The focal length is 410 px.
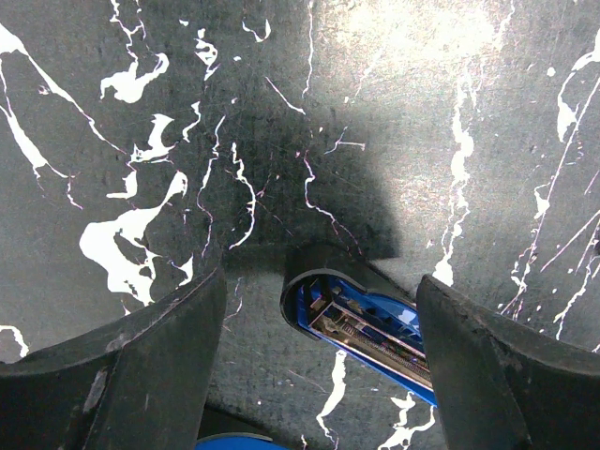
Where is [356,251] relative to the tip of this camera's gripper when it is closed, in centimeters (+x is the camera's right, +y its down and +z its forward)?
(1.6, -0.9, 0.9)

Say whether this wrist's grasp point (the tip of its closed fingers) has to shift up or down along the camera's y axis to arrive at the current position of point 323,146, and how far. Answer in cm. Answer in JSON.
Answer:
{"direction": "up", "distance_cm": 4.6}

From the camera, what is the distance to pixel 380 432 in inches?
8.18

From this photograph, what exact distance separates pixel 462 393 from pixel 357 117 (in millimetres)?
89

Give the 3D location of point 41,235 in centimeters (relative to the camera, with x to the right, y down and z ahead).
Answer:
(-9.1, 0.4, 14.8)

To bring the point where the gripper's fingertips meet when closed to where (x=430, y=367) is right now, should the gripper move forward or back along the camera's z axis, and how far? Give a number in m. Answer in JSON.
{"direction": "back", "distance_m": 0.024}

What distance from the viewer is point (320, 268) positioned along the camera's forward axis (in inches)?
5.28

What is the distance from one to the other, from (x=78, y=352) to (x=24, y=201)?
8.9 centimetres

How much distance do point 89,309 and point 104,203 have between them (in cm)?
4.7

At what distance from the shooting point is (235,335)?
173mm

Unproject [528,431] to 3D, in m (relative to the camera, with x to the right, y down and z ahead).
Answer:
(0.038, 0.034, 0.064)

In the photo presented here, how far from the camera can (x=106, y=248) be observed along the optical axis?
15.2 centimetres

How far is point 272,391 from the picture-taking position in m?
0.19

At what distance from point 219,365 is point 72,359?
116 millimetres

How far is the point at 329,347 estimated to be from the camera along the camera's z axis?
0.18 m

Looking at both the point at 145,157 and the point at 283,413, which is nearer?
the point at 145,157

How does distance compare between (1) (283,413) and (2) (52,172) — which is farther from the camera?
(1) (283,413)

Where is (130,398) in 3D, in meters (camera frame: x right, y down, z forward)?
(-0.033, 0.034, 0.080)

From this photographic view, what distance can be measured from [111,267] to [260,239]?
57 millimetres

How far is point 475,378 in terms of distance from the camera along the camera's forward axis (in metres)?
0.09

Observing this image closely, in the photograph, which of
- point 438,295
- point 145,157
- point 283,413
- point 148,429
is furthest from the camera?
point 283,413

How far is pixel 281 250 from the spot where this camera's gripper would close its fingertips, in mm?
18

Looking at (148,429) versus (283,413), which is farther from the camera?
(283,413)

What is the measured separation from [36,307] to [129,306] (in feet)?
0.11

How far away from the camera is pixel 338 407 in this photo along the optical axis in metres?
0.20

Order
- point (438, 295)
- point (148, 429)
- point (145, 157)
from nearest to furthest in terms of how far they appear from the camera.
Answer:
point (148, 429), point (438, 295), point (145, 157)

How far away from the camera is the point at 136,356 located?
0.268 ft
